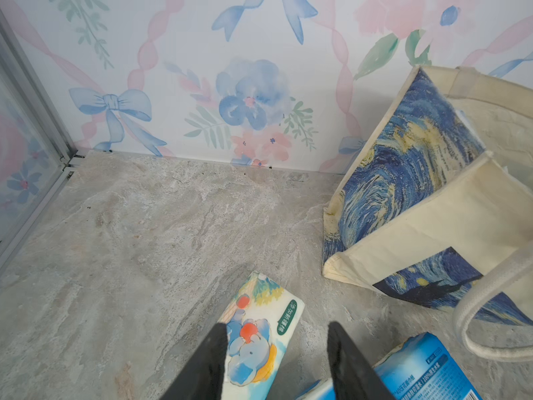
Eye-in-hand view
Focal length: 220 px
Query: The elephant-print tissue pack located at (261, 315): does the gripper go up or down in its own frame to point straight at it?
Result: down
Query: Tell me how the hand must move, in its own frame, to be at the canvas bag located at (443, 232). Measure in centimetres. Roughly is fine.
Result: right by 18 cm, down by 5 cm and forward by 14 cm
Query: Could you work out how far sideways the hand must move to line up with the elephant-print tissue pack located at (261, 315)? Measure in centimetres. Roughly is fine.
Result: left by 2 cm
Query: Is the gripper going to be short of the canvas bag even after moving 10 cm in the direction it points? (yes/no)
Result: yes
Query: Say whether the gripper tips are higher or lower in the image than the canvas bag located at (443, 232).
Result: lower
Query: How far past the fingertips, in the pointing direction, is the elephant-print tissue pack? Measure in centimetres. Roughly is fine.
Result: 13 cm
